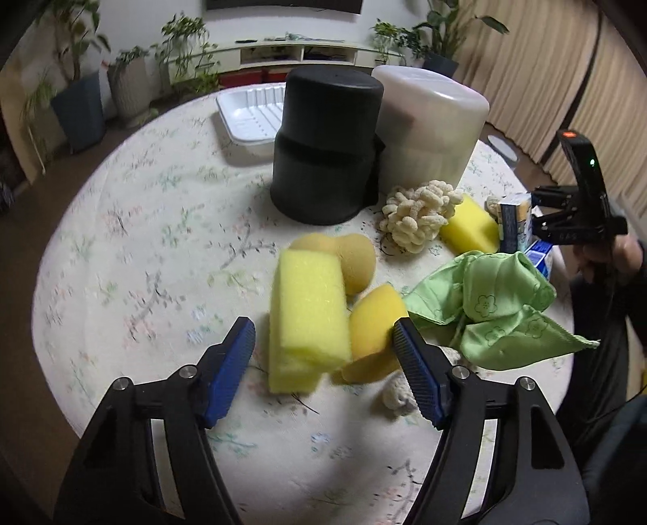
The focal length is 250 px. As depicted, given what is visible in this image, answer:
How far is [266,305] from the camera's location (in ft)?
0.515

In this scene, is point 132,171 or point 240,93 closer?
point 132,171

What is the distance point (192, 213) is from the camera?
0.194 m

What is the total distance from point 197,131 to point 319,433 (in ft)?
1.183

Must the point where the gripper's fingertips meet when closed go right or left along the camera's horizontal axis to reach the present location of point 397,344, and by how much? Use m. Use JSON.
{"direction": "right", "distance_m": 0.035}

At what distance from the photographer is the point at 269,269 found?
0.173 meters

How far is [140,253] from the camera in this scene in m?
0.164

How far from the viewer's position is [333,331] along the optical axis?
0.091m

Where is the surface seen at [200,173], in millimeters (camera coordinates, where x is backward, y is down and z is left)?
(-226, -87, 125)

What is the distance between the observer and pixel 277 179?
191 millimetres

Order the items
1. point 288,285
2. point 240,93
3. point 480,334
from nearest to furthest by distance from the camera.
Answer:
1. point 288,285
2. point 480,334
3. point 240,93

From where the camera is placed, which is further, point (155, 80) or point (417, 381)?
point (155, 80)

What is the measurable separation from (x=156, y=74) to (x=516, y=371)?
7.090 feet

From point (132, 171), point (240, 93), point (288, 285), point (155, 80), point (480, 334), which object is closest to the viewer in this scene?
point (288, 285)

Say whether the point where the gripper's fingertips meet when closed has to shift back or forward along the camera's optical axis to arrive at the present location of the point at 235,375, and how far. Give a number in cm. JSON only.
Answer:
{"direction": "back", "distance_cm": 4.7}

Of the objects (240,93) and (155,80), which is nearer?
(240,93)

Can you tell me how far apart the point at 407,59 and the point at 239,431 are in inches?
107.50

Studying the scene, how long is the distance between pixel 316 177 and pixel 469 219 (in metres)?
0.141

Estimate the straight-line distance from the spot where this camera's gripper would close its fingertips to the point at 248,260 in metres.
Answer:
0.076

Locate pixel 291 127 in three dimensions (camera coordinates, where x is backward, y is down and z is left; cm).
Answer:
(-15.2, -8.9, 2.1)

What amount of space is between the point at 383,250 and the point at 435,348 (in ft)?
0.388

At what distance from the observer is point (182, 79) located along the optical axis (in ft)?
3.654

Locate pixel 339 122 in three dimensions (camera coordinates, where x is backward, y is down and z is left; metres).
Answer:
(-0.140, -0.085, -0.011)

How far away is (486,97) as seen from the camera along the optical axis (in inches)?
75.70

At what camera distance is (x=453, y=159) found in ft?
0.624

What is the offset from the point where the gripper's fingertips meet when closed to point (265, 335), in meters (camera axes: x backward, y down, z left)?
(-0.015, 0.013, 0.034)

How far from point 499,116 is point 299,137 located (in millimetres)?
3059
